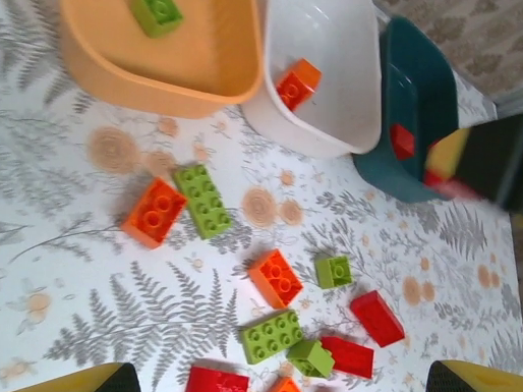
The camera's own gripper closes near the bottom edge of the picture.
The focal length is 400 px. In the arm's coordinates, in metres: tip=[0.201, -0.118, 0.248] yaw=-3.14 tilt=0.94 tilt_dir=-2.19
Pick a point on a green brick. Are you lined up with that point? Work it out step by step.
Green brick: at (156, 10)
Where the gripper would land, going straight down: (67, 357)
Offset right in the image ≈ 0.028 m
Offset up in the image ≈ 0.285 m
Image right, in the arm's axes = (cos(yaw), sin(yaw)) = (cos(-3.14), sin(-3.14)) = (-1.000, -0.002)
Image up, in the arm's axes = (-sin(yaw), cos(yaw)) = (0.002, -1.000)
Move = offset right × image right + offset up × image up = 0.028 × (-1.000, -0.002) + 0.285 × (0.002, -1.000) = (-0.027, -0.285) m
Target = tip + move = (0.201, -0.118) + (-0.027, -0.285) = (0.174, -0.403) m
Distance to move = √((-0.027)² + (-0.285)²) = 0.286 m
Lined up (within 0.02 m)? 0.286 ≥ 0.02, so no
